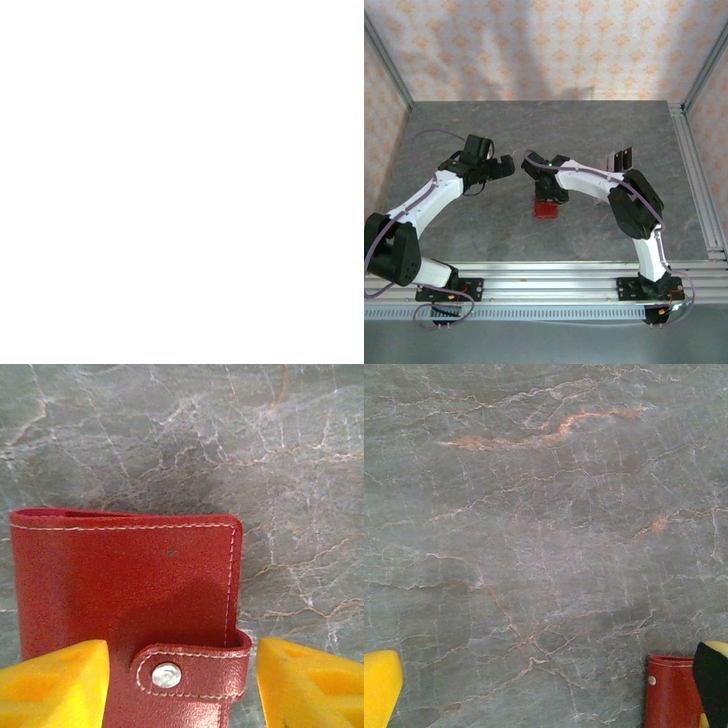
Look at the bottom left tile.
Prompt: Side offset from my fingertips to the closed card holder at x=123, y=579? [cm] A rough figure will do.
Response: 2 centimetres to the left

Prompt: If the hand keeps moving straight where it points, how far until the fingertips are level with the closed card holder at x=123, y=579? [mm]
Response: 8 millimetres

